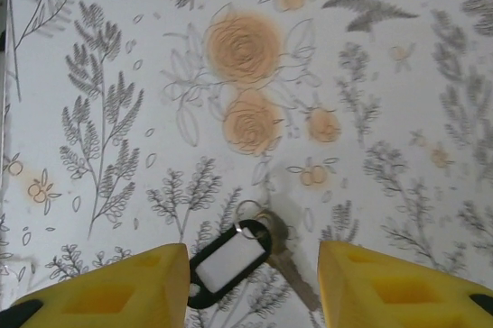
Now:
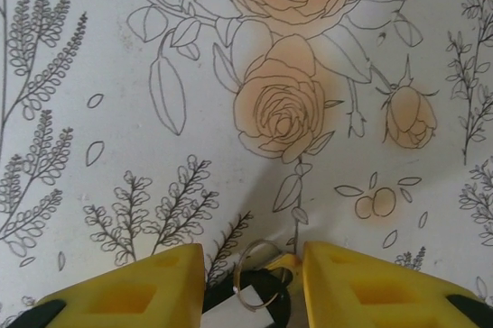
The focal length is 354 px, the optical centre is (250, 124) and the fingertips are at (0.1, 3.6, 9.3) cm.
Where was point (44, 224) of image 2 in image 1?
[126, 203]
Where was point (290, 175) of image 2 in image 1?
[259, 163]
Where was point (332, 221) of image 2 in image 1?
[289, 188]
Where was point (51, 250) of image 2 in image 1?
[130, 217]
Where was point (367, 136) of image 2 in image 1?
[300, 137]
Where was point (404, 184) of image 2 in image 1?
[328, 162]
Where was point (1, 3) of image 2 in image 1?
[101, 89]
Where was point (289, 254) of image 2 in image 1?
[267, 209]
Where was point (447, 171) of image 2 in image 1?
[352, 153]
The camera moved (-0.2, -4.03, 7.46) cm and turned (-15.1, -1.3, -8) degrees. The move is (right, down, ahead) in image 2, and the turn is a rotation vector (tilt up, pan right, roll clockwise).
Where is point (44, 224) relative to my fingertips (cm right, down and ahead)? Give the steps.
Same point in image 1: (126, 203)
Lens distortion: small
Corrected for the turn = (126, 203) rotated by (15.1, 1.3, 8) degrees = (134, 92)
Shift in y = 92 - 224 = -132 px
Pixels from centre = 92 - 124 = -32 px
Depth = (focal length · move down - pixels from centre · move ahead) / shift = (354 · (-4.03) - (-32) · 7.46) / (-132) = (-1426.62 - (-238.72)) / (-132) = -1187.9 / (-132) = 9.0 cm
Right of the camera = (x - centre x) · depth / focal length = (44 - 250) · 9.0 / 354 = -5.2 cm
Down from the camera = (y - centre y) · depth / focal length = (224 - 124) · 9.0 / 354 = 2.5 cm
Offset = (right, down, depth) - fingertips = (-5.2, 2.5, 9.0) - (0.1, 3.6, 9.3) = (-5.3, -1.1, -0.3) cm
If I closed now, would that point be between the fingertips? no
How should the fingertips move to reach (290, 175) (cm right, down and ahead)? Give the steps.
Same point in image 1: (259, 163)
Lens distortion: small
Corrected for the turn = (259, 163) rotated by (15.1, 1.3, 8) degrees = (268, 71)
Shift in y = 71 - 175 = -104 px
Pixels from centre = 71 - 124 = -53 px
Depth = (focal length · move down - pixels from centre · move ahead) / shift = (354 · (-4.03) - (-53) · 7.46) / (-104) = (-1426.62 - (-395.38)) / (-104) = -1031.24 / (-104) = 9.9 cm
Right of the camera = (x - centre x) · depth / focal length = (290 - 250) · 9.9 / 354 = 1.1 cm
Down from the camera = (y - centre y) · depth / focal length = (175 - 124) · 9.9 / 354 = 1.4 cm
Offset = (right, down, depth) - fingertips = (1.1, 1.4, 9.9) - (0.1, 3.6, 9.3) = (1.0, -2.2, 0.6) cm
If I closed now, would that point be between the fingertips? no
